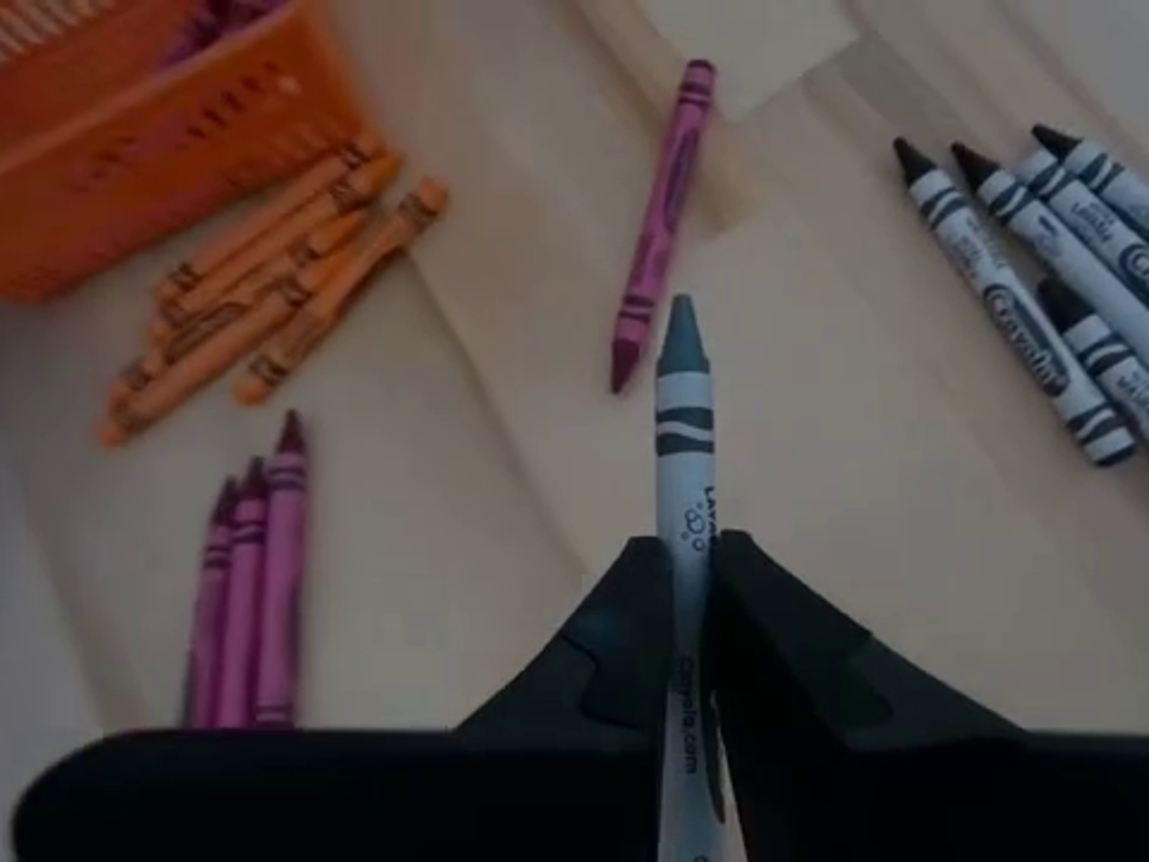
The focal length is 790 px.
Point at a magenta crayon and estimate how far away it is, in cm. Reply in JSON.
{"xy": [692, 104], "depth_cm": 20.5}
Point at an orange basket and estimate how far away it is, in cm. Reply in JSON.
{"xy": [34, 152], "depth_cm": 19.0}
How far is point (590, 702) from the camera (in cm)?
6.2
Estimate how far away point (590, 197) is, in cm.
21.2
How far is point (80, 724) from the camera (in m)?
0.211
